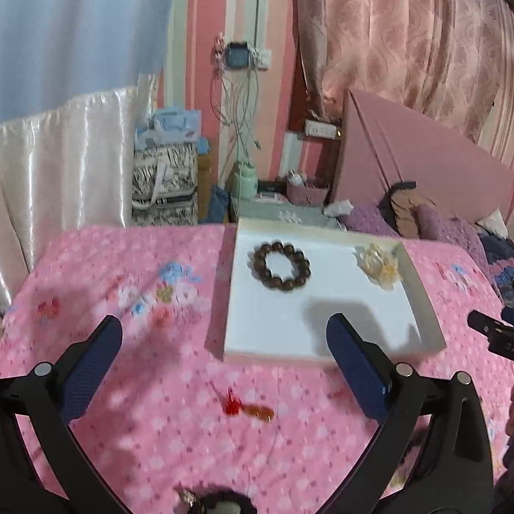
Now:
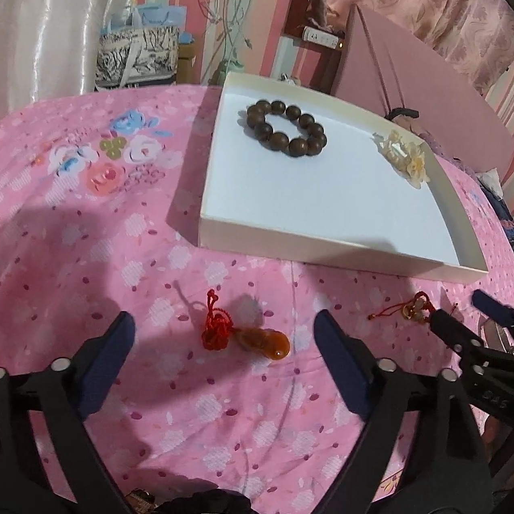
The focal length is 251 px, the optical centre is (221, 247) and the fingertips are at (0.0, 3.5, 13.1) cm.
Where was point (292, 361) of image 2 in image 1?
[276, 422]
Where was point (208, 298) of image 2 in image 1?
[228, 391]
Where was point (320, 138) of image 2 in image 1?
[305, 273]
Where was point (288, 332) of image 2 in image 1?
[274, 407]
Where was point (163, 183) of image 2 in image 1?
[201, 323]
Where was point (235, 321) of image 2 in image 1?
[243, 401]
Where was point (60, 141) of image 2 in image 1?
[123, 280]
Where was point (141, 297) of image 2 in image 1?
[191, 389]
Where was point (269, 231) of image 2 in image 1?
[262, 356]
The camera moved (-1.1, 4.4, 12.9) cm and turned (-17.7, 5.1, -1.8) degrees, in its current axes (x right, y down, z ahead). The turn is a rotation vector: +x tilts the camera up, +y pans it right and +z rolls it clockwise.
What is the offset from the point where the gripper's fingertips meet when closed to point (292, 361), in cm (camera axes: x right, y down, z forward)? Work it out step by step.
Same point in image 1: (276, 422)
Lens distortion: too large to triangulate
Depth by eye: about 13.4 cm
Right of the camera: about 4.2 cm
Down from the camera: about 6.8 cm
From the fingertips = (right, down, depth) - fingertips = (4.2, 6.8, 13.4) - (0.0, 3.5, 13.1) = (4.2, 3.3, 0.3) cm
Between the fingers? no
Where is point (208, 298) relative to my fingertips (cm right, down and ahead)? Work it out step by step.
Same point in image 1: (228, 391)
Lens distortion: too large to triangulate
Depth by eye: about 13.1 cm
Right of the camera = (x - centre x) * depth / focal length = (208 - 221) * 13.1 / 251 = -0.7 cm
Down from the camera = (y - centre y) * depth / focal length = (298 - 247) * 13.1 / 251 = 2.7 cm
From the fingertips = (right, down, depth) - fingertips = (-0.7, 2.7, 13.1) - (0.0, 3.5, 13.1) = (-0.7, -0.8, 0.0) cm
Between the fingers? yes
